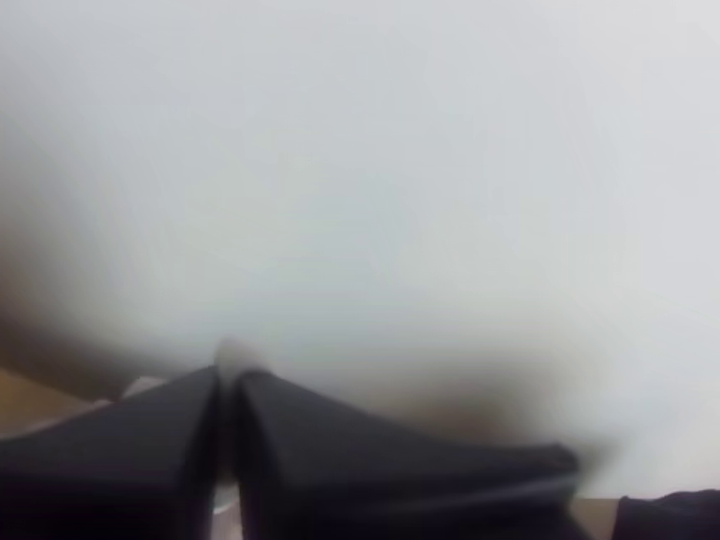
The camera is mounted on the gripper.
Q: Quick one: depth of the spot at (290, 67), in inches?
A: 11.3
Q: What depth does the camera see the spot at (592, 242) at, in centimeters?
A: 34.9
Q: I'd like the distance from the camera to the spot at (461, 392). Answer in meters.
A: 0.441
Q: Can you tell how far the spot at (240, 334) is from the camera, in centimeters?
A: 41.4
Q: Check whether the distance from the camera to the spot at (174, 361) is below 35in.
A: yes
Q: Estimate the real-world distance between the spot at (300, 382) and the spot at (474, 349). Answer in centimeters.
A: 16.0
